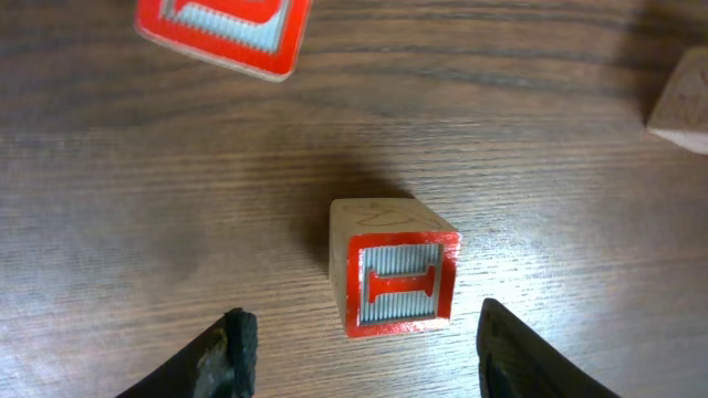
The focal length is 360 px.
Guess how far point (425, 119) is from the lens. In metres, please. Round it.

0.12 m

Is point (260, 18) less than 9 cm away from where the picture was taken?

yes

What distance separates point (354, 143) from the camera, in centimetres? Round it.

11 cm

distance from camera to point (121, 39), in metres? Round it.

0.09 m

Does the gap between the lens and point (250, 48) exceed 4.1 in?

no

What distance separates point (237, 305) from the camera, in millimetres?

120 mm

